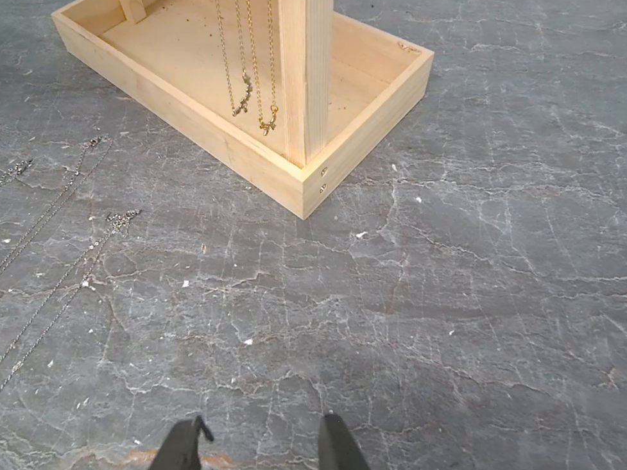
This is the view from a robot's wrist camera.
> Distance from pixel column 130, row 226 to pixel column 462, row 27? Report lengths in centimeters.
approx 34 centimeters
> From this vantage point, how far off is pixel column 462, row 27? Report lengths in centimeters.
Maybe 41 centimeters.
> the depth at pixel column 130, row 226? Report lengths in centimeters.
Roughly 28 centimeters from the viewpoint.
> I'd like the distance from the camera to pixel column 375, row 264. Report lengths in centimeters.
Approximately 27 centimeters.
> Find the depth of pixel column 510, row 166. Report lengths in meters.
I'd estimate 0.32 meters.
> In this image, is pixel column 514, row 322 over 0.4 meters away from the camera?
Nope
